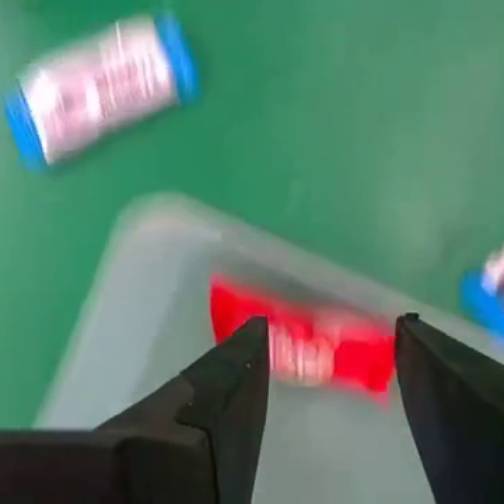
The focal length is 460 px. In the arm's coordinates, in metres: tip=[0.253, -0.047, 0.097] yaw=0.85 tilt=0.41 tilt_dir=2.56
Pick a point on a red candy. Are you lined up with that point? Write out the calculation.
Red candy: pixel (308, 349)
Going straight down, the gripper lands at: (329, 311)
Offset right in the picture ≈ -0.009 m
Offset up in the picture ≈ -0.014 m
Picture right, in the arm's axes = (cos(yaw), sin(yaw)) = (cos(0.85), sin(0.85)) = (0.660, 0.751)
Picture up, in the arm's axes = (-sin(yaw), cos(yaw)) = (-0.751, 0.660)
Move = offset right × picture right + offset up × picture up = -0.009 × (0.660, 0.751) + (-0.014) × (-0.751, 0.660) = (0.005, -0.016) m
Target = tip + move = (0.253, -0.047) + (0.005, -0.016) = (0.258, -0.063) m
Distance to move = √(0.005² + (-0.016)²) = 0.017 m
Lined up (within 0.02 m)? 0.017 < 0.02, so yes
